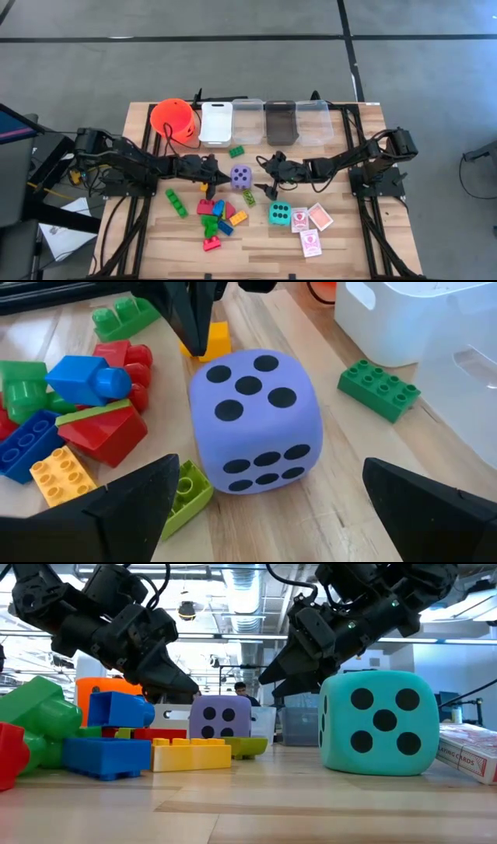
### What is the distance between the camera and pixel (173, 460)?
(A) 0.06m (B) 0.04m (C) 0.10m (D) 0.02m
(C) 0.10m

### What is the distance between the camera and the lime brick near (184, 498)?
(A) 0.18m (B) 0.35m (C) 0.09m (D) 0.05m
(A) 0.18m

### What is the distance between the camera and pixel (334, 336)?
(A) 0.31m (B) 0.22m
(A) 0.31m

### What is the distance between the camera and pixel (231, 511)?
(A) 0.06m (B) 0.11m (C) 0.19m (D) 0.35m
(C) 0.19m

